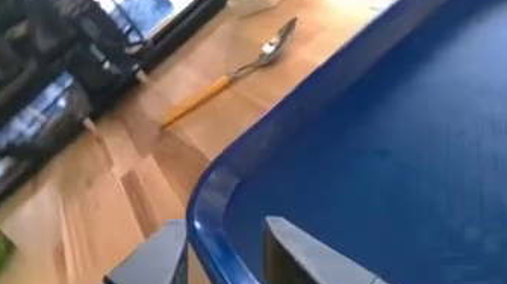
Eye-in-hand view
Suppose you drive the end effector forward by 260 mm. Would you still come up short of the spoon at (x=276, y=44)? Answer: Yep
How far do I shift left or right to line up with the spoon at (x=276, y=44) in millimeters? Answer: Right: 86 mm
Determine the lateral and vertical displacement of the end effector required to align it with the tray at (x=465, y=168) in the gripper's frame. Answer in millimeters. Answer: Right: 150 mm and down: 50 mm
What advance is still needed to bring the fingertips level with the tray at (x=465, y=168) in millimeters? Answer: 162 mm
